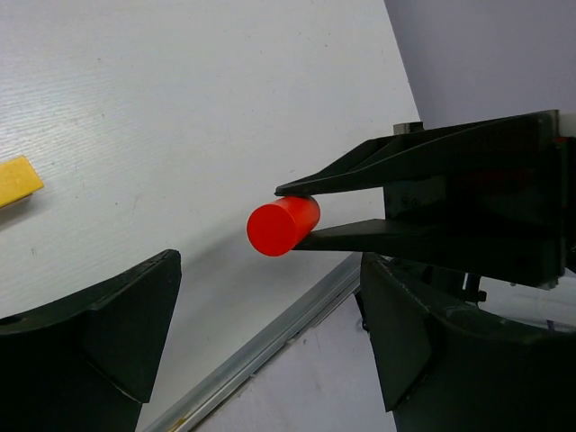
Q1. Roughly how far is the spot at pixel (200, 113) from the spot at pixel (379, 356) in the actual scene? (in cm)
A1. 34.8 cm

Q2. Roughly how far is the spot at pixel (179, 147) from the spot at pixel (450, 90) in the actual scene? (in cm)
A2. 55.1 cm

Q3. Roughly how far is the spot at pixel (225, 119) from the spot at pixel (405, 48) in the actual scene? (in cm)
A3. 46.9 cm

